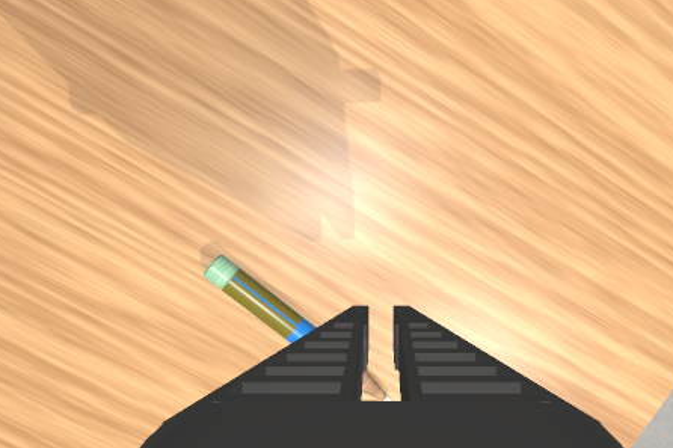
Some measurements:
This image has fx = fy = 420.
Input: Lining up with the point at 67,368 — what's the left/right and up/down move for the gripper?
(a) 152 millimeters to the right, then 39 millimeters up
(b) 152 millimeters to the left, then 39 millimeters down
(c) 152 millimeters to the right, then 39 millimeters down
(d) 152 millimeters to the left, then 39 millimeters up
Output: (b) 152 millimeters to the left, then 39 millimeters down
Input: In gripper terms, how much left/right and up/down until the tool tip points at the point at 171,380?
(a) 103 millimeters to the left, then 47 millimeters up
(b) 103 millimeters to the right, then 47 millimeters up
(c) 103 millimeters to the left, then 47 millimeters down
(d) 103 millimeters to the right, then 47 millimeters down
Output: (c) 103 millimeters to the left, then 47 millimeters down
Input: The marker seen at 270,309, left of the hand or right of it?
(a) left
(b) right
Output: (a) left
